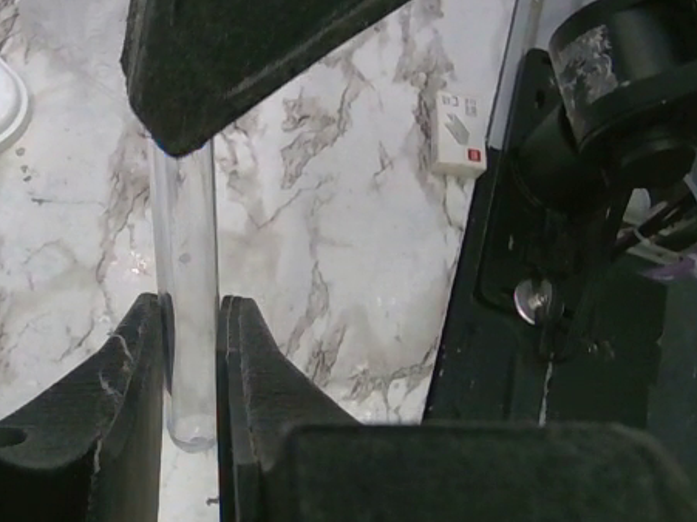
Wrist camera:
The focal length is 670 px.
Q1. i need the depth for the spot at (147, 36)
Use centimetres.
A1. about 9.4 cm

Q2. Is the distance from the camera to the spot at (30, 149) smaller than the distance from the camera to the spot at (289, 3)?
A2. no

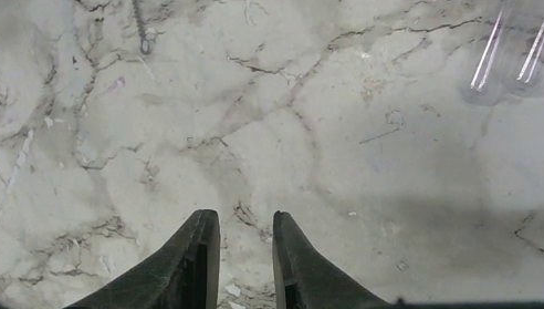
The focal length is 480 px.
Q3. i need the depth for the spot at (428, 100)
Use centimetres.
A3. about 17.9 cm

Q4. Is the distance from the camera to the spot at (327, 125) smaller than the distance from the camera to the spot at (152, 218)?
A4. yes

